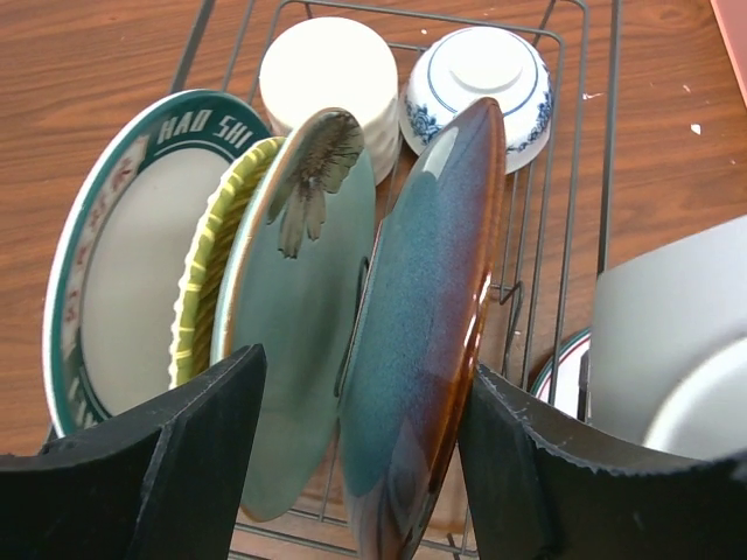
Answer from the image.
Prompt: In this wrist-camera shot, is the blue-white bowl at (x=479, y=76) to the right or the left of the cream mug?
(a) right (b) left
Response: (a)

Prompt: For the teal-blue plate at (x=426, y=315) to end up at the pale green flower plate at (x=298, y=315), does it shift right or left?
(a) right (b) left
Response: (b)

Prompt: To put the cream mug where the yellow-green ribbed plate at (x=199, y=292) is, should it go right or left in the photo?
(a) right (b) left
Response: (b)

Prompt: With respect to the camera, is the cream mug moved farther or closer when it's brought to the teal-blue plate at (x=426, y=315)?
(a) farther (b) closer
Response: (b)

Prompt: Depth from the camera, the blue-white bowl at (x=479, y=76) as reference: is the teal-blue plate at (x=426, y=315) closer or farther?
(a) closer (b) farther
Response: (a)

Prompt: Using the cream mug as the baseline, is the yellow-green ribbed plate at (x=199, y=292) closer to the camera or farther from it?
(a) closer (b) farther
Response: (a)

